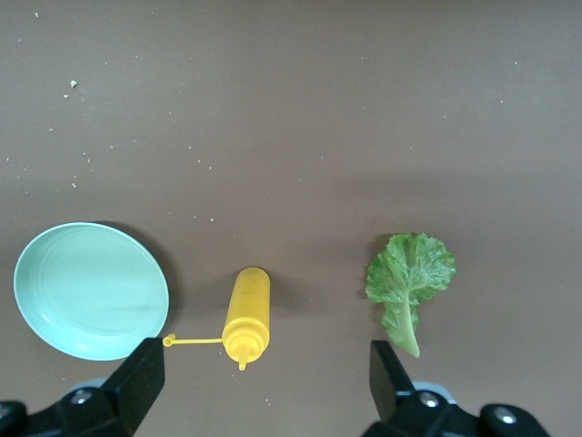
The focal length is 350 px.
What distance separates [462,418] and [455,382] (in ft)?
1.694

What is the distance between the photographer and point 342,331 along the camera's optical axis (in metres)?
0.509

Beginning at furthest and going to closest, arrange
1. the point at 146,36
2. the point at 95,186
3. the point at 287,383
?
the point at 287,383 → the point at 95,186 → the point at 146,36

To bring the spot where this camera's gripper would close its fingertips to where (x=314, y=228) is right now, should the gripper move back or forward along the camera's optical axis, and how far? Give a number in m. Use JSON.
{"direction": "forward", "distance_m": 0.303}

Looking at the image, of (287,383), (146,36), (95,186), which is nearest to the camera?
(146,36)

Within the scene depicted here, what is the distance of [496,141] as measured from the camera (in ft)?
1.455

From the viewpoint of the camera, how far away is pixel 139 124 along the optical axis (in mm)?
425

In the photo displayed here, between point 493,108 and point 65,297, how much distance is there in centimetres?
61.2

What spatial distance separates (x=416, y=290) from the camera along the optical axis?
481 mm

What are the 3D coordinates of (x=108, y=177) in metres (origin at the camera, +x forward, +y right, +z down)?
(0.441, -0.233, -0.053)

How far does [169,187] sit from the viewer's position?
0.446 m

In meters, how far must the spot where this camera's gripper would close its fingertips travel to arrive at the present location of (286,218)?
0.304

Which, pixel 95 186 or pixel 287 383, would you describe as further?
pixel 287 383

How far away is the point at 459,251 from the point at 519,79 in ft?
0.744

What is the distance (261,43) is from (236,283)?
0.291m

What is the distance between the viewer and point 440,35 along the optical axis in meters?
0.410

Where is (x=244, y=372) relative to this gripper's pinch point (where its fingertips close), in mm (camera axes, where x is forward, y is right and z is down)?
(359, -63, 168)

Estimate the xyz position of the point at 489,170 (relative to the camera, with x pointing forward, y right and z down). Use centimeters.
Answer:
(45.3, 25.4, -6.4)

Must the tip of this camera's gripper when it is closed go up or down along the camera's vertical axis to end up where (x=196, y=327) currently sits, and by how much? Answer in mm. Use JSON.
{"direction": "down", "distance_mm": 93}

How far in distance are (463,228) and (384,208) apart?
0.373 feet

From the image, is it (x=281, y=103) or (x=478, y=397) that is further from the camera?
(x=478, y=397)

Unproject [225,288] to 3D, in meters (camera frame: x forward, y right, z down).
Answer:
(0.486, -0.093, 0.094)

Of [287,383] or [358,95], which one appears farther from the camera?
[287,383]

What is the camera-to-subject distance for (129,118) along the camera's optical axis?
16.67 inches

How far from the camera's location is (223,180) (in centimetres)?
44.6

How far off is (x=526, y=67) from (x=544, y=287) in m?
0.301

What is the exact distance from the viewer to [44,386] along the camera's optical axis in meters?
0.519
